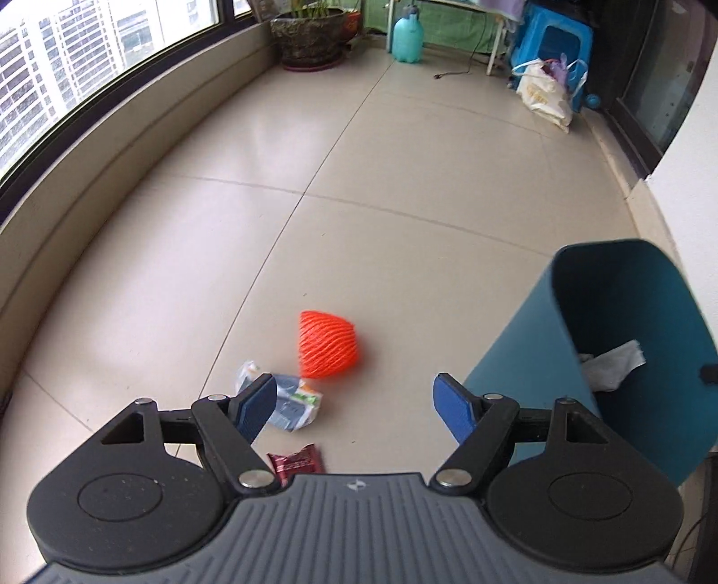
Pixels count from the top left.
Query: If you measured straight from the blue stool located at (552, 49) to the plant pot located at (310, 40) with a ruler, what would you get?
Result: 38.2 inches
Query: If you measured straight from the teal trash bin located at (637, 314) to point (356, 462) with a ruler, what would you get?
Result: 16.0 inches
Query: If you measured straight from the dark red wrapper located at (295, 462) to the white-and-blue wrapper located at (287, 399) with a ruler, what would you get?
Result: 3.5 inches
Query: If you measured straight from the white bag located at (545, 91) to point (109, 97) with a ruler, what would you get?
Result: 53.1 inches
